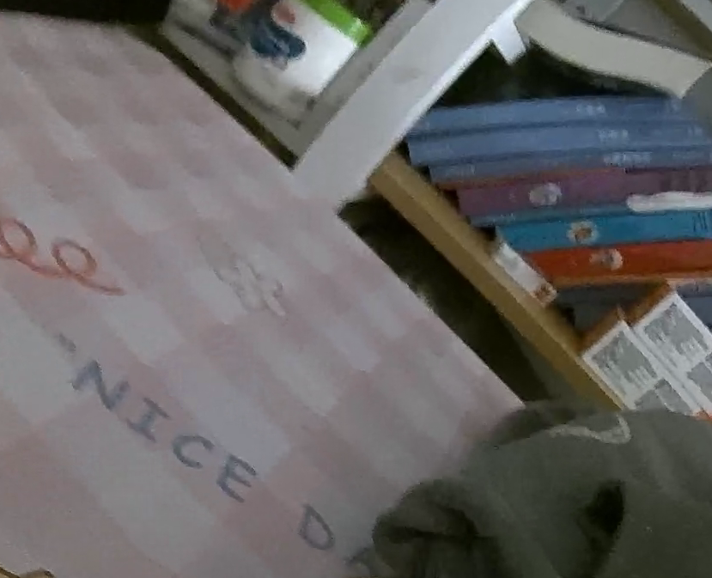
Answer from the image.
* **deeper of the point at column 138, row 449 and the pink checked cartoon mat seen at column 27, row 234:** the pink checked cartoon mat seen at column 27, row 234
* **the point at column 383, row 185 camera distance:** 43.5 centimeters
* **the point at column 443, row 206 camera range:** 46.1 centimeters
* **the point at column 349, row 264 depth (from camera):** 37.3 centimeters
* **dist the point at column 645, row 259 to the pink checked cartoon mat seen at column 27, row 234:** 40.4 centimeters
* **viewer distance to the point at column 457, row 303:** 46.9 centimeters
